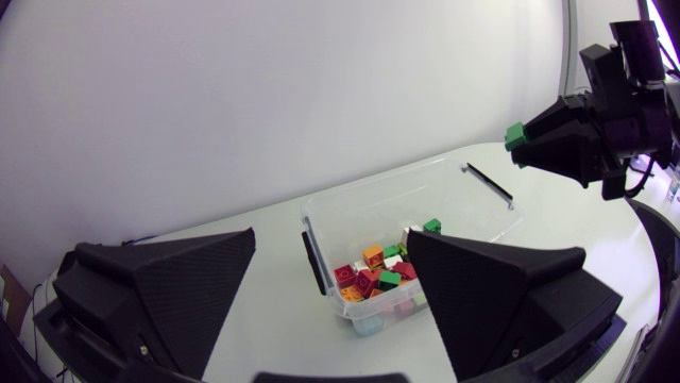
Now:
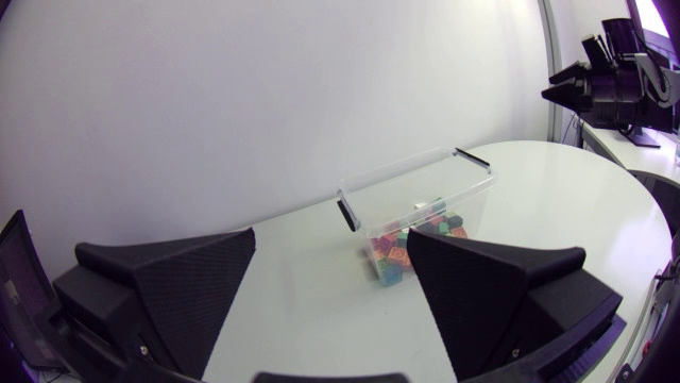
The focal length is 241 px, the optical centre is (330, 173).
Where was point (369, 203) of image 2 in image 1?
[345, 228]
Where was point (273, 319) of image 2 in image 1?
[225, 364]
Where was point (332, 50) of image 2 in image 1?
[312, 13]
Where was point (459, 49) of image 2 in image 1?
[467, 33]
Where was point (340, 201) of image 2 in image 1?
[305, 232]
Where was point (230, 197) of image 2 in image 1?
[176, 194]
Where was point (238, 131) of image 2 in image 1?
[183, 114]
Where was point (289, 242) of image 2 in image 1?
hidden
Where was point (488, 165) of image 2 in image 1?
[510, 198]
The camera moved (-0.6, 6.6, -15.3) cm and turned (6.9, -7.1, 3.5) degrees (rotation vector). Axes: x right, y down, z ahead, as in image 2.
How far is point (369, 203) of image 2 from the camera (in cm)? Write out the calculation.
Match in image 1: (345, 228)
Lens distortion: small
Without the rotation = (345, 228) rotated by (-6.9, 7.1, -3.5) degrees = (381, 259)
Parallax in y = 259 - 203 = 56 px
Pixels from centre = 259 - 173 = 86 px
Depth = (focal length * move down - pixels from centre * move ahead) / parallax = (241 * 6.6 - 86 * (-15.3)) / 56 = (1590.6 - (-1315.8)) / 56 = 2906.4 / 56 = 51.9 cm
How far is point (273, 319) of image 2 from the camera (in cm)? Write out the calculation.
Match in image 1: (225, 364)
Lens distortion: too large to triangulate
Estimated depth ~ 40.9 cm
